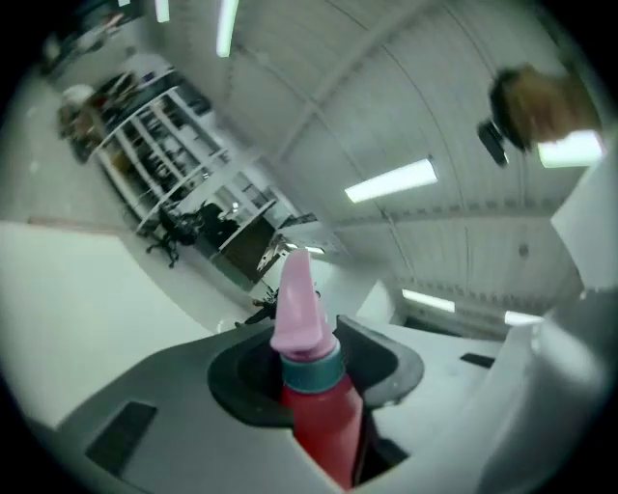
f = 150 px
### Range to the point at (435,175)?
Relative to the camera, the point at (435,175) sits at a depth of 106 centimetres.

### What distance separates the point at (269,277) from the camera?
The scene depth at the point at (269,277) is 530 centimetres.

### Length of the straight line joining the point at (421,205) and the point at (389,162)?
The vector from the point at (421,205) to the point at (389,162) has a length of 77 centimetres.

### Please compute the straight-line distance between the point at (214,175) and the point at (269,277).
Taking depth into account, the point at (214,175) and the point at (269,277) are 401 centimetres apart.

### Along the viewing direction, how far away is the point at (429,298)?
The range from the camera to the point at (429,298) is 254 centimetres.

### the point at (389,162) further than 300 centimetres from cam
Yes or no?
no

